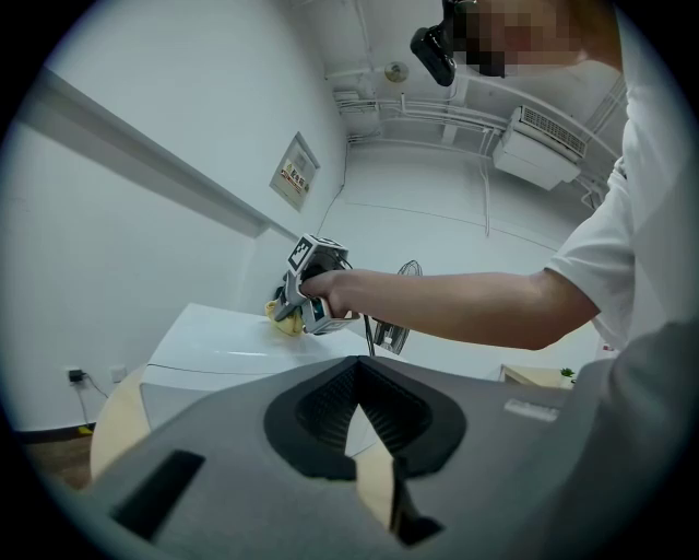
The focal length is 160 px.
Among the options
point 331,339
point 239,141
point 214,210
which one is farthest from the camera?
point 214,210

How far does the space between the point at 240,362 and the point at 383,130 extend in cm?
257.3

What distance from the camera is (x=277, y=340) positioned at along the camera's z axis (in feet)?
0.951

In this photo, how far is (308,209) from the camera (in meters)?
1.518

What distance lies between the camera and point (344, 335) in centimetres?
46.6

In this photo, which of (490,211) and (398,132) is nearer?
(490,211)

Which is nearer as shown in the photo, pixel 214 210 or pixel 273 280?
pixel 214 210

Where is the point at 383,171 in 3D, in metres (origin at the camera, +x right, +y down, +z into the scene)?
(0.381, -1.324, 1.831)

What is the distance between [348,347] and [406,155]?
2336mm

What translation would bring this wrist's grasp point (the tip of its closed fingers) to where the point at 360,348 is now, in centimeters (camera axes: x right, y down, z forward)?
(1.1, 11.9, 27.3)

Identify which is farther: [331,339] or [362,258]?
[362,258]

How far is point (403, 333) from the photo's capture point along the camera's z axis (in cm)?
114.1

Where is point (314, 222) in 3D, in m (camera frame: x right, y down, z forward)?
(-0.411, -0.578, 1.661)

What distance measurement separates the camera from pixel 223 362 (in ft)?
0.529

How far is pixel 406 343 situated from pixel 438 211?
143.9cm

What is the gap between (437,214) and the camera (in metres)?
1.628

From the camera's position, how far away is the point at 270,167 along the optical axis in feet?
3.156

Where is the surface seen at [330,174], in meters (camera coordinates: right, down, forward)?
(-0.259, -1.175, 1.695)

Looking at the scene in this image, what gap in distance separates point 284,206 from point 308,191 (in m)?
0.382

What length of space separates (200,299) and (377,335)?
1244mm

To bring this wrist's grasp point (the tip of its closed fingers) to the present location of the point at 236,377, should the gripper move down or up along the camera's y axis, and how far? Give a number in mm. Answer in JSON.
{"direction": "down", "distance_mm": 59}

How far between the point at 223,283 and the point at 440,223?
6.742ft

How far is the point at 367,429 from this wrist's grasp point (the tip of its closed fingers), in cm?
24.8

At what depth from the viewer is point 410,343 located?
149.5 centimetres

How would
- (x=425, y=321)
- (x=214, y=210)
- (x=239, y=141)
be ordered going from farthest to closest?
(x=214, y=210) > (x=239, y=141) > (x=425, y=321)

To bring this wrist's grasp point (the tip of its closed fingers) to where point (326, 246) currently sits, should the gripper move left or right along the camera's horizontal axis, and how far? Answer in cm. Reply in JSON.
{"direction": "left", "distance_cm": 5.3}

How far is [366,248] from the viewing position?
1.741m
